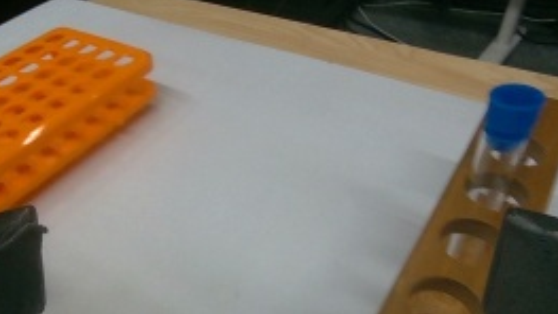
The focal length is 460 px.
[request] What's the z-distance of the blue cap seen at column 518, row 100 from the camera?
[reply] The blue cap seen at column 518, row 100 sits about 5.9 inches away.
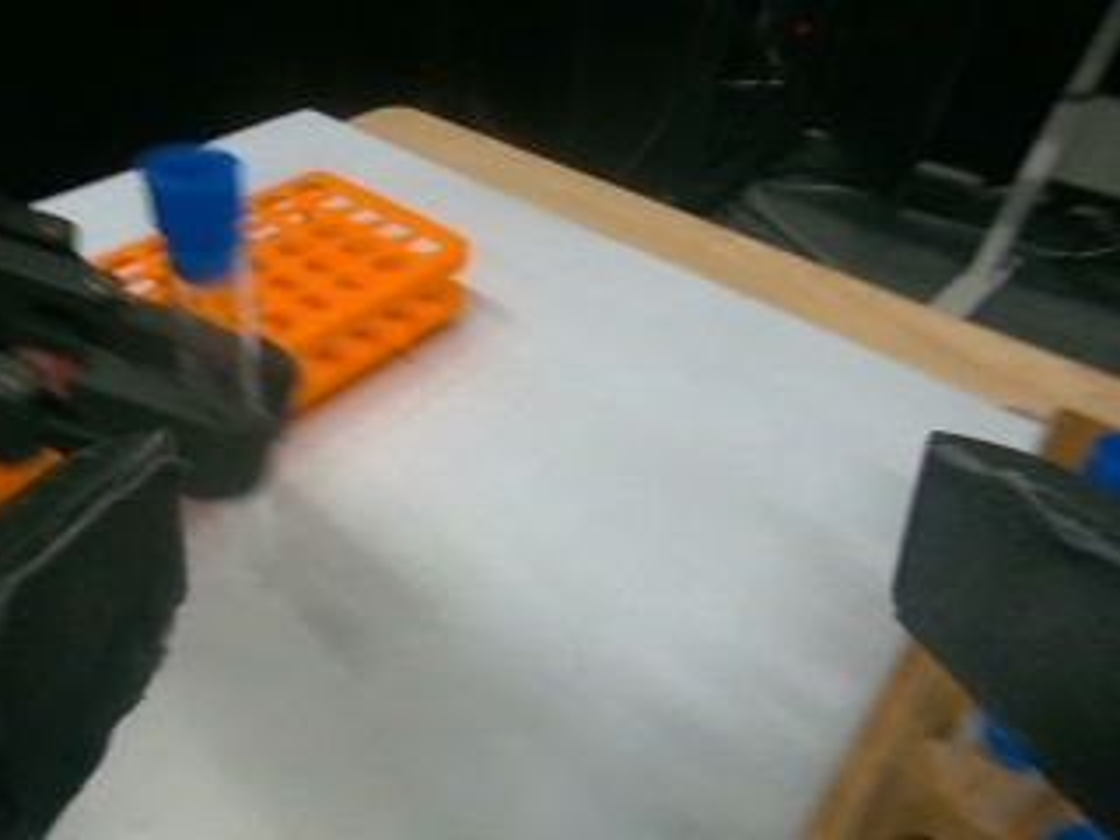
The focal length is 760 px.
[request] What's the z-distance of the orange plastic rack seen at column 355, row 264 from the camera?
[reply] The orange plastic rack seen at column 355, row 264 sits about 14.2 inches away.
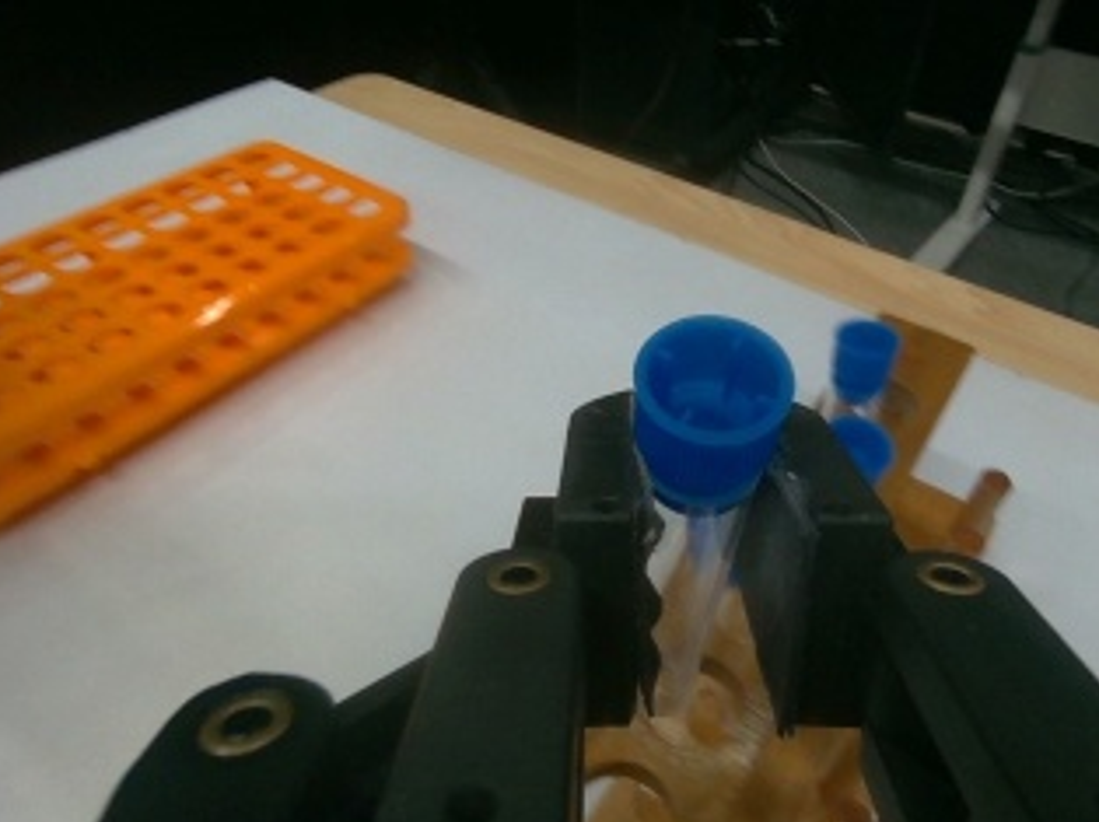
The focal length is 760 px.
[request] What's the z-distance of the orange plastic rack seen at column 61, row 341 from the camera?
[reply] The orange plastic rack seen at column 61, row 341 sits about 12.0 inches away.
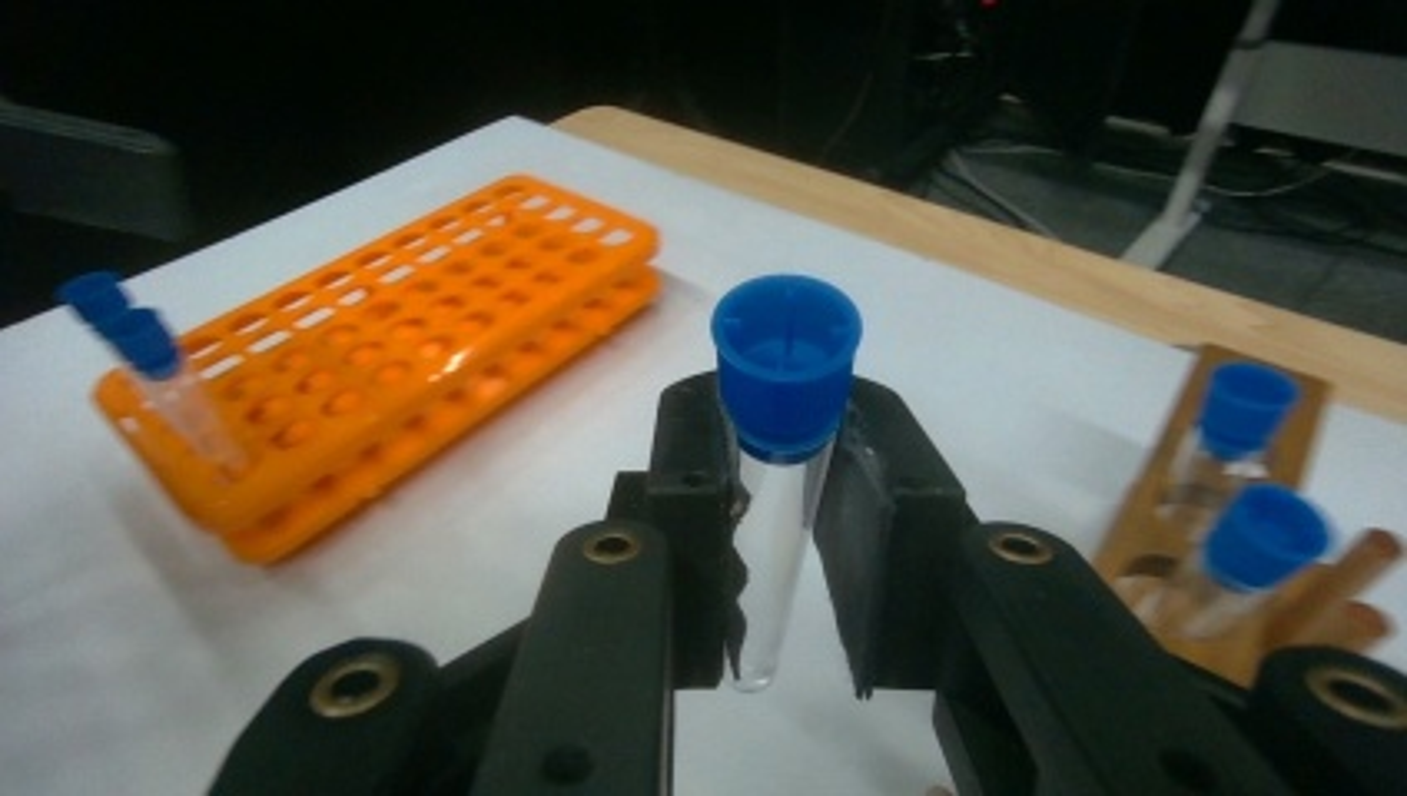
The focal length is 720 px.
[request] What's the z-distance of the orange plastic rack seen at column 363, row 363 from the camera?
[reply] The orange plastic rack seen at column 363, row 363 sits about 12.4 inches away.
